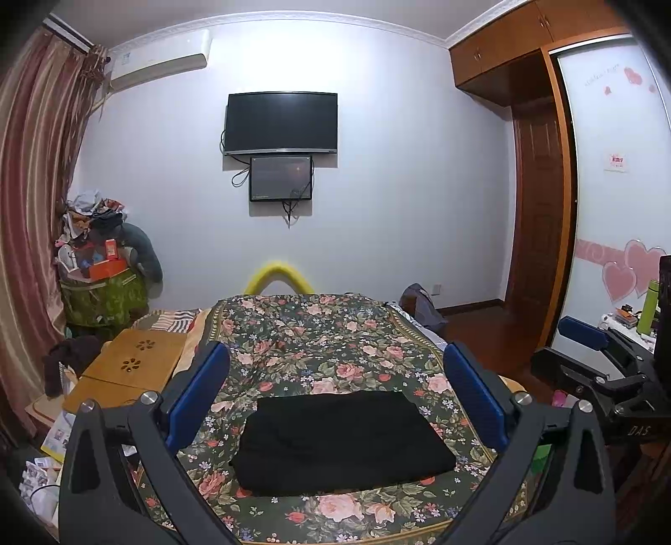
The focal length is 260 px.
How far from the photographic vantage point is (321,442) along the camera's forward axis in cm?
33.2

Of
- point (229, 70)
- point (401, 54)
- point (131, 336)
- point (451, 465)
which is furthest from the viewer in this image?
point (401, 54)

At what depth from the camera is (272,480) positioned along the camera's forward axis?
0.815 ft

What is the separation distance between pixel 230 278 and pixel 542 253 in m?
2.512

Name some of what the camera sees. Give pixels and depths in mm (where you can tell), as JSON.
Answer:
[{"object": "floral bedspread", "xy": [319, 336]}, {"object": "wooden lap table", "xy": [130, 369], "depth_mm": 565}, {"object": "black garment", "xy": [342, 442], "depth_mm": 337}]

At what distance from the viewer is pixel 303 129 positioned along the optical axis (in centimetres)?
145.7

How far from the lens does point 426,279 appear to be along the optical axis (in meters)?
2.017

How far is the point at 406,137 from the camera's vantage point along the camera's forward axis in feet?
5.532

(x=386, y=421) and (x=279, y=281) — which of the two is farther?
(x=279, y=281)

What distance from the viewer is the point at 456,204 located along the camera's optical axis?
1.917 m

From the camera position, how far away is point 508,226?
6.907ft

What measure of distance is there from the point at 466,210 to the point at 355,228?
3.296ft

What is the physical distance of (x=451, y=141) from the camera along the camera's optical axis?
5.800ft

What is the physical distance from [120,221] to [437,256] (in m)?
2.347

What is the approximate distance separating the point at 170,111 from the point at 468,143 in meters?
2.362

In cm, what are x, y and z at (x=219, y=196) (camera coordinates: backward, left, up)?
(-151.5, 77.3, 48.5)

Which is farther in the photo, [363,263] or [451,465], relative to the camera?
[363,263]

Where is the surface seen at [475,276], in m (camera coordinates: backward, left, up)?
(-2.146, -1.278, -0.060)
